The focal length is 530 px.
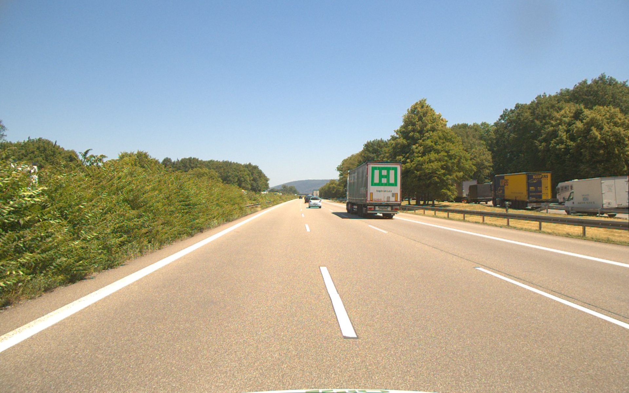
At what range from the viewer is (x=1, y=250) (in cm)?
667

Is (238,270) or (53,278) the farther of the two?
(238,270)

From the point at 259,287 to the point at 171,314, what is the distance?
2.29m

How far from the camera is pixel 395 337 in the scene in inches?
236

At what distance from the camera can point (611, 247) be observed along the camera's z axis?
1714 centimetres

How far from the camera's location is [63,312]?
6.87 meters

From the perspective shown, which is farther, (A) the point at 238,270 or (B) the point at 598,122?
(B) the point at 598,122

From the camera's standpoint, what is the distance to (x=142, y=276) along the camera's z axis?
10.3 meters

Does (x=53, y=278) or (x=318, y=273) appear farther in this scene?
(x=318, y=273)

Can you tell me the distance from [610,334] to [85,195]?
9.39 metres

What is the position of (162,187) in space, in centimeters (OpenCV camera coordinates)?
(-484, -17, 1634)

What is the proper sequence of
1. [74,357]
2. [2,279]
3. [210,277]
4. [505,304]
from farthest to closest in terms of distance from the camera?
[210,277] → [505,304] → [2,279] → [74,357]

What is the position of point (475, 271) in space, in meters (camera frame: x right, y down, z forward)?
(3.30, 1.57, 11.19)

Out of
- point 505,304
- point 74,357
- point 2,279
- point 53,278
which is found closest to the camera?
point 74,357

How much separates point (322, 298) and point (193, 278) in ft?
10.3

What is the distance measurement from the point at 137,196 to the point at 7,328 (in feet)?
28.0

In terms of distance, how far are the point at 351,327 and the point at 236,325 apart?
1.37m

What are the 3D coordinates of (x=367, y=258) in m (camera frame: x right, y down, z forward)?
(1.23, 1.58, 13.51)

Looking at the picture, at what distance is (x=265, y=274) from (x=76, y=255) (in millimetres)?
3442

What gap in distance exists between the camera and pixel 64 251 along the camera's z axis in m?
9.03

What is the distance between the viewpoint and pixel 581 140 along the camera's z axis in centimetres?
7437

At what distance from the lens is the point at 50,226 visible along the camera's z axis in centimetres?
910

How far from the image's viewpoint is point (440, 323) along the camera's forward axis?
21.5 ft
